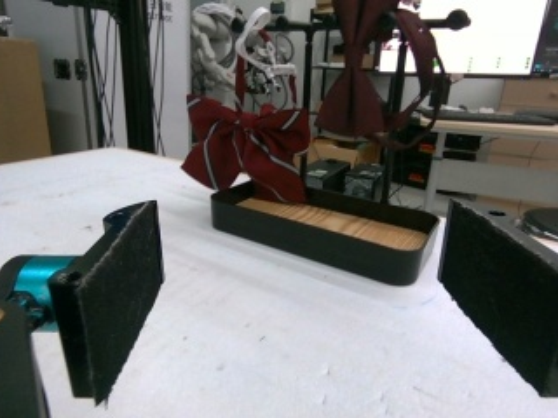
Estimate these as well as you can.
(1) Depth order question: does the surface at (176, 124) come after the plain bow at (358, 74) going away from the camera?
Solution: Yes.
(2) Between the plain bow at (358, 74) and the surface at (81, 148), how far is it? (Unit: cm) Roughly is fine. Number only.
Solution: 220
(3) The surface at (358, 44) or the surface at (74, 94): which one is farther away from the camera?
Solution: surface at (74, 94)
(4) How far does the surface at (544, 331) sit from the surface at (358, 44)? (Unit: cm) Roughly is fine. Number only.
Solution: 26
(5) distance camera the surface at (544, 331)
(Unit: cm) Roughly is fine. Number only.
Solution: 7
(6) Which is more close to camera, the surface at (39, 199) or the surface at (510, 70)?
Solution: surface at (39, 199)
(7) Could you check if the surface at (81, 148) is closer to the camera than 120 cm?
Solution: No.
